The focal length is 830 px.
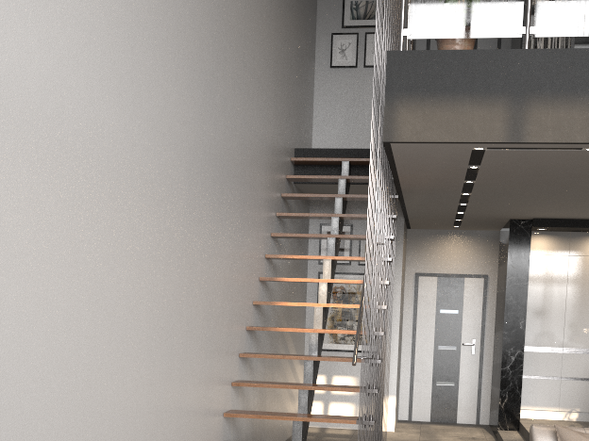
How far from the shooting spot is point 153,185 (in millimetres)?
4744

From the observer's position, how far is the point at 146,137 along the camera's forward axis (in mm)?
4654

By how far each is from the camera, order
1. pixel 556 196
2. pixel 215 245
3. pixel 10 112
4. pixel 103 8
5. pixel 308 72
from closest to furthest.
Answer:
pixel 10 112, pixel 103 8, pixel 215 245, pixel 556 196, pixel 308 72

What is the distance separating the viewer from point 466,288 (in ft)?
37.0

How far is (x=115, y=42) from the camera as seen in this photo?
4236mm

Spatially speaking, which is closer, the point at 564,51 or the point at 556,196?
the point at 564,51

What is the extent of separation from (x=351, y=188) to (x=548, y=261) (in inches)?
104

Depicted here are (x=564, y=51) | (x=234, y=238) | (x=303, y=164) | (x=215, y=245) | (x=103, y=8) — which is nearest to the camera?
(x=103, y=8)

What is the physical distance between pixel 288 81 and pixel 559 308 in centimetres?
425

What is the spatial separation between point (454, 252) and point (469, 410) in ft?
7.16

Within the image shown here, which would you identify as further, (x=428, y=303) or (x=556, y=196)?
(x=428, y=303)

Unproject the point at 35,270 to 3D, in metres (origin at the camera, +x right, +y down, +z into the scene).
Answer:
(-1.03, 0.20, 3.33)

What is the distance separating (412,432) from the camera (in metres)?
10.1

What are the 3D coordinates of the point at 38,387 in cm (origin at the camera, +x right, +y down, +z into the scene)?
(-104, 67, 331)

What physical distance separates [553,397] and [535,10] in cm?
561

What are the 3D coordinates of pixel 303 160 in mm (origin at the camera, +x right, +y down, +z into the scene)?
(96, -614, 9096)

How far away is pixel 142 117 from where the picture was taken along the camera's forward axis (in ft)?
15.1

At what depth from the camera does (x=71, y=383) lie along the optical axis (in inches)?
142

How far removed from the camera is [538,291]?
10112 mm

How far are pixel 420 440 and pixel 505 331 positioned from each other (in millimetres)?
1666

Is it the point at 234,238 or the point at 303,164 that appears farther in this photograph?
the point at 303,164

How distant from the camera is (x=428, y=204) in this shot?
29.2ft

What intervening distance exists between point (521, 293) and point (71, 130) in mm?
7228
